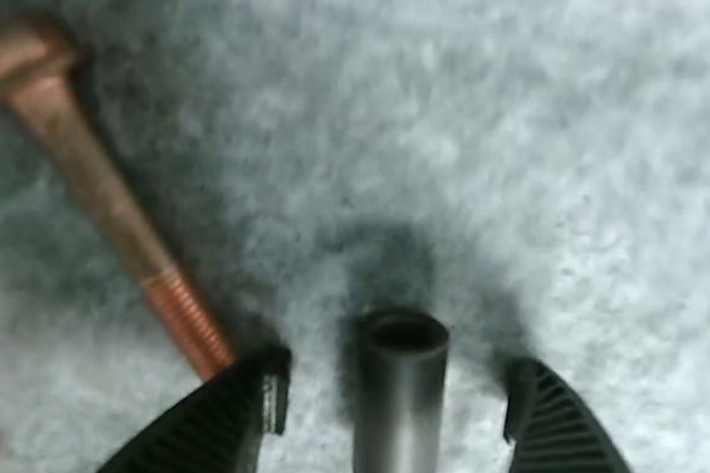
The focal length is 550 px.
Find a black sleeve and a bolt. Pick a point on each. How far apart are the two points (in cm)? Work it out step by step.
Black sleeve: at (400, 373), depth: about 10.9 cm
Bolt: at (98, 196), depth: about 10.3 cm
Gap in the image plane: about 6.6 cm
Depth gap = 10.9 - 10.3 = 0.6 cm
Distance = sqrt(gap in the image plane^2 + depth gap^2) = sqrt(6.6^2 + 0.6^2) = 6.6 cm
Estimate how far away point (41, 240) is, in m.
0.113
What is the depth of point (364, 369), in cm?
11.5
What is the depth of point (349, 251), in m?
0.116
